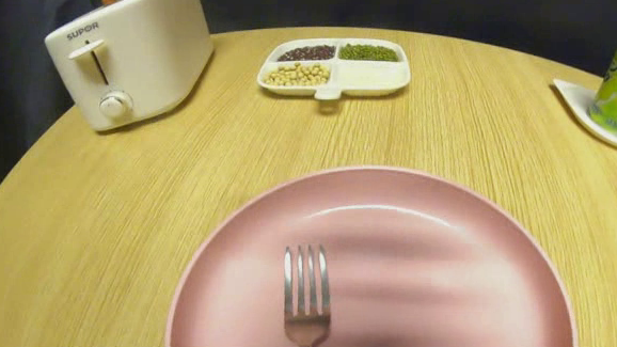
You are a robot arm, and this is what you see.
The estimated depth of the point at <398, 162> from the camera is 0.27 m.
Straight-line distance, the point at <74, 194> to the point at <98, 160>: 0.05 m.
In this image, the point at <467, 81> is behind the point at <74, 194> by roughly 0.08 m.
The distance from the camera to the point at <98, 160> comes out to 0.33 m.
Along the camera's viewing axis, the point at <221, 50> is 0.52 m out.
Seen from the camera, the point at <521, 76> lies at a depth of 0.39 m.
